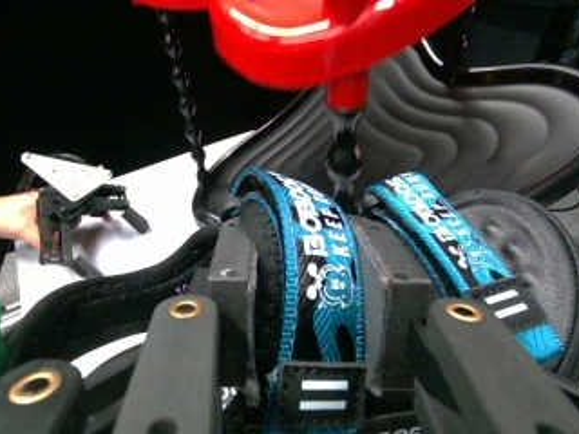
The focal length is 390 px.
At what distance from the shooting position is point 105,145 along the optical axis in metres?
1.213

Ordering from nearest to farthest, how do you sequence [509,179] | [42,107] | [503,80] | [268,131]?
1. [509,179]
2. [503,80]
3. [268,131]
4. [42,107]

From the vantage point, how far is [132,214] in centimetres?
52.5

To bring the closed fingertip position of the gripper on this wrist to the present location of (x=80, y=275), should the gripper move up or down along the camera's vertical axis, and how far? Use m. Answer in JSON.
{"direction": "down", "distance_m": 0.062}

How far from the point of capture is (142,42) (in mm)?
1111

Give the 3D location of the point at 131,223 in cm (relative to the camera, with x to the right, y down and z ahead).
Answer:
(-22.0, 0.9, 52.9)

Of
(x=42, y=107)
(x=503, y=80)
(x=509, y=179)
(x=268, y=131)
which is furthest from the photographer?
(x=42, y=107)

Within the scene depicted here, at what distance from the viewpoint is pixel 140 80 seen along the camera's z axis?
3.807ft

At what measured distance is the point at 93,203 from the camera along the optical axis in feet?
1.610

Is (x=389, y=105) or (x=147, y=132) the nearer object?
(x=389, y=105)

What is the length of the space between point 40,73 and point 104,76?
0.538 ft

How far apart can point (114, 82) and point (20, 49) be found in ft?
0.803

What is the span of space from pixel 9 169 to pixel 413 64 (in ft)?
3.966

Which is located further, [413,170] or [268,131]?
[268,131]

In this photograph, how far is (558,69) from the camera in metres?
0.322

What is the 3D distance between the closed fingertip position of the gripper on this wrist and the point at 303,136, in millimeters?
322

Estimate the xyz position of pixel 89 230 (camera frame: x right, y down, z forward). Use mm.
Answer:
(-292, 20, 552)

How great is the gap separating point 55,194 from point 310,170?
307 mm

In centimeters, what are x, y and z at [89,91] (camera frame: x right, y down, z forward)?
(-58.7, -36.9, 110.8)

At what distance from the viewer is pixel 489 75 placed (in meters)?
0.350

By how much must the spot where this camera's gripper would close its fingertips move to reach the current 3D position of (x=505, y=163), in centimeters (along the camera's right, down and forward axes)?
(15.3, -4.7, 17.8)

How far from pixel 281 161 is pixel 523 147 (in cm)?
21.3

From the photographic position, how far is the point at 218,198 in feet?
1.376

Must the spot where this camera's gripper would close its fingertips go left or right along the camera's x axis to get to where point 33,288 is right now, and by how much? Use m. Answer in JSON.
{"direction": "left", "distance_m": 0.325}

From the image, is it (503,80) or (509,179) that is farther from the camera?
(503,80)

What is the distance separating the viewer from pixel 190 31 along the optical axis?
1.097 meters

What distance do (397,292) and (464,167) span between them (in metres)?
0.262
